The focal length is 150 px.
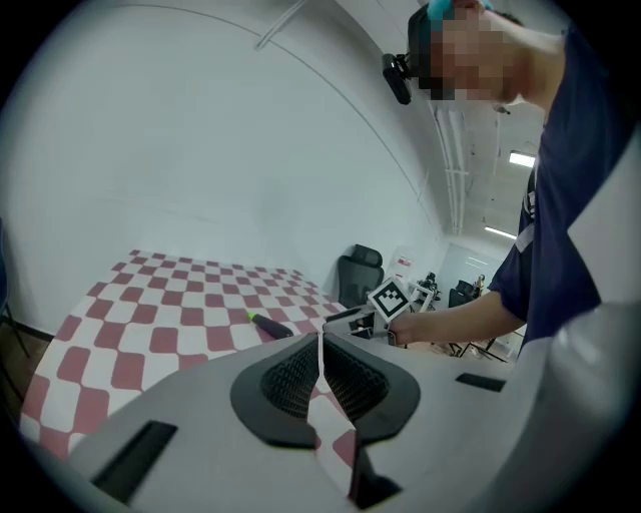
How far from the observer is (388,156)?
1053mm

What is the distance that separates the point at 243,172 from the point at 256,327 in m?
0.673

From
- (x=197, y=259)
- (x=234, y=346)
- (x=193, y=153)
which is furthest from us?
(x=197, y=259)

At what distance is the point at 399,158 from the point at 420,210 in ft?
2.614

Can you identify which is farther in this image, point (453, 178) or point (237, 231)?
point (453, 178)

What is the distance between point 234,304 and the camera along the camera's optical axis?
0.475m

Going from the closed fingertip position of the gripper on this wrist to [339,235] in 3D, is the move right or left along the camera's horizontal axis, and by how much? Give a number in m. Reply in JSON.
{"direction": "right", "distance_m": 0.124}

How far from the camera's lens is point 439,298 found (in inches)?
108.91

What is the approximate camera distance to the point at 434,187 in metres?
1.672

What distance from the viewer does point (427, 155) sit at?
1.347 m

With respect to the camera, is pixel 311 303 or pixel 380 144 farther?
pixel 380 144

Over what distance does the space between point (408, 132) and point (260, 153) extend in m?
1.374

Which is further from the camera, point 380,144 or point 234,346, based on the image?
point 380,144

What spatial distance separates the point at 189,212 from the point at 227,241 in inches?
9.18

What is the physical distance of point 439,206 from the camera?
1960mm

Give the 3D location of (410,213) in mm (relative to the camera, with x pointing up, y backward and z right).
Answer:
(480, -1527, 1005)

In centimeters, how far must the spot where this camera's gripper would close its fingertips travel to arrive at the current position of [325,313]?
54.9

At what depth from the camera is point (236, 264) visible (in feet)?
2.541

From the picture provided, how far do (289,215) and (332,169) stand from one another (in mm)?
393

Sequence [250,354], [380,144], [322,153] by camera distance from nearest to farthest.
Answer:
[250,354]
[322,153]
[380,144]

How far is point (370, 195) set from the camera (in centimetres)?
110.6

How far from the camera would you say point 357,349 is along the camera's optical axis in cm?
7.6

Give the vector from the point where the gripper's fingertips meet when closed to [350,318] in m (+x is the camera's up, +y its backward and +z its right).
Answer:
(-0.079, -0.198, 0.055)

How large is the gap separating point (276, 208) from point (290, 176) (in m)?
0.192

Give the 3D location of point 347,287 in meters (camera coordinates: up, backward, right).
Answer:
(-0.240, -1.157, 0.204)

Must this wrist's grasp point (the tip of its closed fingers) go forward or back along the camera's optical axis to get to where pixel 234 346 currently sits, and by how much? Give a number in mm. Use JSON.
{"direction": "forward", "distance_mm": 205}

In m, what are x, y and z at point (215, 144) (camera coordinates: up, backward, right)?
(0.491, -0.493, -0.461)
